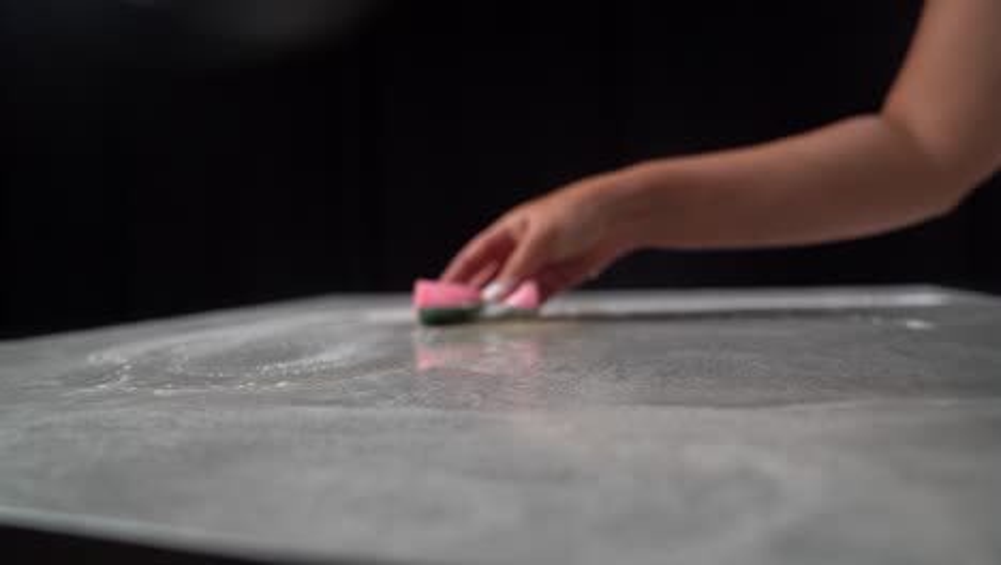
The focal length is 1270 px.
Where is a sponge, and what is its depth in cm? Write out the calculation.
Position in the image: (469, 302)
Endpoints: (413, 302), (540, 302)
Size in the image = 540 - 413 = 127 px
True size ~ 9.0 cm
Distance = focal length * true size / size in the image = 1270 * 9.0 / 127 = 90.0 cm
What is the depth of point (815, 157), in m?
0.872
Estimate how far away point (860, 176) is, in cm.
86.8
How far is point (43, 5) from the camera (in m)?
1.119
